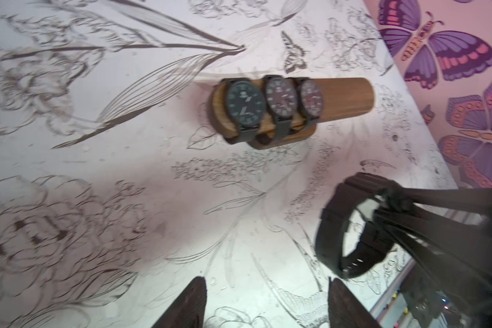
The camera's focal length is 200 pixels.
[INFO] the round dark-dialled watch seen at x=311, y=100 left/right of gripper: right
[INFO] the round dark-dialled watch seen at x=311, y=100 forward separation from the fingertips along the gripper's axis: 177 mm
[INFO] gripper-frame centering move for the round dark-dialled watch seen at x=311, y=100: 48 mm right, then 57 mm up
